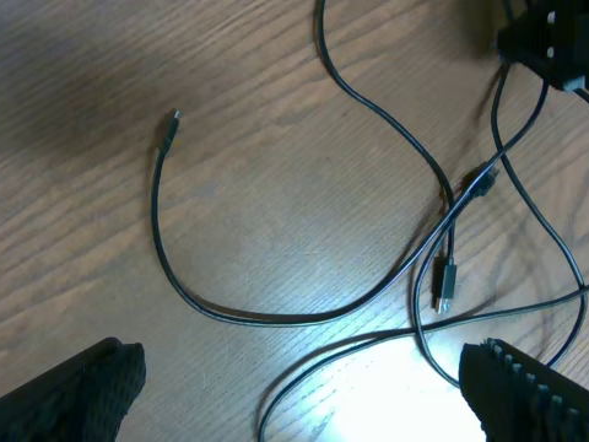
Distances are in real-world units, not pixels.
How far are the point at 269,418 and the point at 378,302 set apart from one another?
11.9 cm

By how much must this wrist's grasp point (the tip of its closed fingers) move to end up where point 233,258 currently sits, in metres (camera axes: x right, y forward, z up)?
(-0.046, 0.199, 0.006)

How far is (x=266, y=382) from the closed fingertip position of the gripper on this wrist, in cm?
21.9

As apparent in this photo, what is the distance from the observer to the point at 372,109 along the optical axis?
315mm

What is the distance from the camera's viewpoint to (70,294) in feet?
0.902

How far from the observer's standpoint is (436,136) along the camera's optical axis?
0.323 metres

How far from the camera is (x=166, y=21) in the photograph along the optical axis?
0.957ft

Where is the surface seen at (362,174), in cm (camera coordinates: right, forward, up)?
(5.4, 31.2, 3.6)

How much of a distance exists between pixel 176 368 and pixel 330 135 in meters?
0.206

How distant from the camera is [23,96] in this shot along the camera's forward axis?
0.275 meters

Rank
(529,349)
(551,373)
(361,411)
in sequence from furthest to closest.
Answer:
(529,349)
(361,411)
(551,373)

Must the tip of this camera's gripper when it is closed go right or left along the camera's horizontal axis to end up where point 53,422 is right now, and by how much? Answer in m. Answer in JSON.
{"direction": "left", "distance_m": 0.042}

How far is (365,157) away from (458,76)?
0.357ft

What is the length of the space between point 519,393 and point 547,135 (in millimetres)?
339

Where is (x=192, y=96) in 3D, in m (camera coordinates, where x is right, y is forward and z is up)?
(-0.075, 0.293, 0.091)

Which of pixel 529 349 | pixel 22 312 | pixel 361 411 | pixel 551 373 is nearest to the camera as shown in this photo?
pixel 551 373

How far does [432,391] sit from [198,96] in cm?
29.2

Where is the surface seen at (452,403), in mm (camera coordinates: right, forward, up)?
(128, 319, -148)

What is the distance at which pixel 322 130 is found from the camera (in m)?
0.308

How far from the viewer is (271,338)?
0.297m

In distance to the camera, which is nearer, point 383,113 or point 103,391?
point 103,391

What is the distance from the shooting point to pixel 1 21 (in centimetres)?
27.4

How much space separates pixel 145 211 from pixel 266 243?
8.9 centimetres

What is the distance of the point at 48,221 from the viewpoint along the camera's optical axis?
0.901 ft

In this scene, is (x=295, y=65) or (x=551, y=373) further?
(x=295, y=65)

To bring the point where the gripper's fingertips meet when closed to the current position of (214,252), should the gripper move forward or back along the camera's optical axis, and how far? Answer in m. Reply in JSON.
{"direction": "forward", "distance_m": 0.197}

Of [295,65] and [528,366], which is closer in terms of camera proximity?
[528,366]
